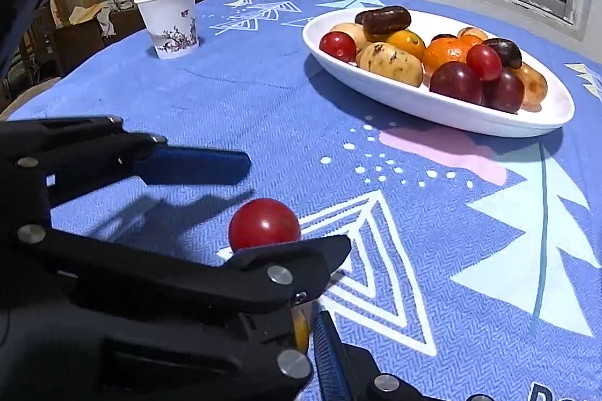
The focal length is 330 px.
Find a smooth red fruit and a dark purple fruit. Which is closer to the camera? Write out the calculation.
Smooth red fruit: at (263, 220), depth ≈ 13.0 cm
Dark purple fruit: at (502, 94), depth ≈ 17.8 cm
Depths: 13.0 < 17.8
Closer to the camera: smooth red fruit
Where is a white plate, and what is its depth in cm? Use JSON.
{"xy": [425, 104], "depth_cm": 16.9}
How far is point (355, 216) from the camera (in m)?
0.163
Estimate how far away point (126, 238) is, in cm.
17.1
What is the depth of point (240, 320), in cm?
7.8
